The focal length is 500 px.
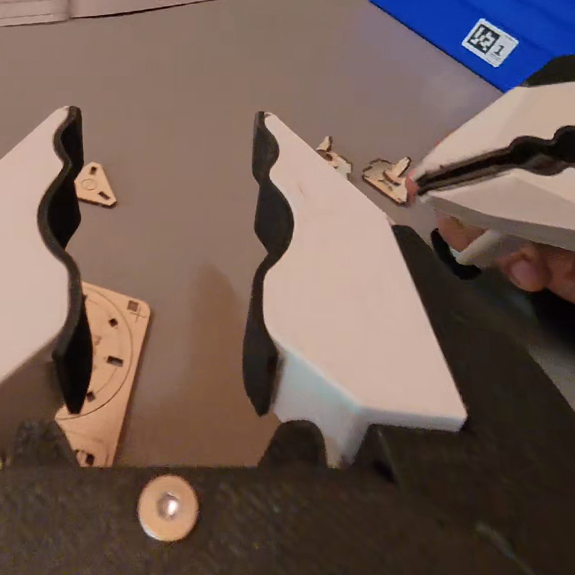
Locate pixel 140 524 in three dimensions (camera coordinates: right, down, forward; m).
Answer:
(-0.015, 0.022, 0.054)

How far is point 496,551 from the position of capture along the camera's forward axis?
60mm

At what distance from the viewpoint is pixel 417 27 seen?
1.702 ft

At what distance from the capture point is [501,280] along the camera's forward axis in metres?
0.340

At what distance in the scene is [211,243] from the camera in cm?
25.4

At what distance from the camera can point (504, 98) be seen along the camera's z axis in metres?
0.185

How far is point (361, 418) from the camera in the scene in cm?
7.2

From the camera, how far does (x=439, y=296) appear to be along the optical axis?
8.8cm

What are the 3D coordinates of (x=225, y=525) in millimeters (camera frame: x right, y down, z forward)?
(-7, 22, 56)

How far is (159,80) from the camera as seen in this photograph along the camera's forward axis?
1.006ft

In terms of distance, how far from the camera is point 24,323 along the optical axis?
0.231 feet
